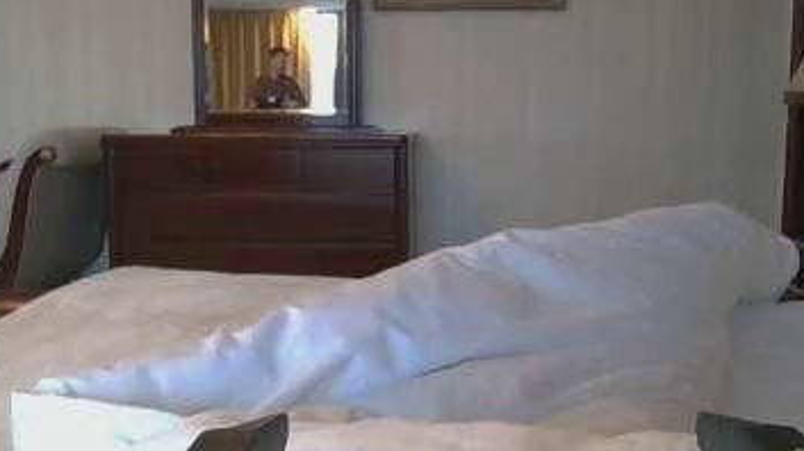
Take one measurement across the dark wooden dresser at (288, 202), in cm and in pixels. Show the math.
Physical span ~ 108.7 cm
Opposite edges: (108, 202), (408, 202)
Span in the image = 408 - 108 = 300 px
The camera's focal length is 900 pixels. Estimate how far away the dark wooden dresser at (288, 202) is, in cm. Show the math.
Depth = focal length * physical span / span in the image = 900 * 108.7 / 300 = 326.1 cm
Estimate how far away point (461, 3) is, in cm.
351.9
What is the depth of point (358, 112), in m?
3.560
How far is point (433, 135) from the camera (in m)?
3.592
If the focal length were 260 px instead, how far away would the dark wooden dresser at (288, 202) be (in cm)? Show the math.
Depth = focal length * physical span / span in the image = 260 * 108.7 / 300 = 94.2 cm
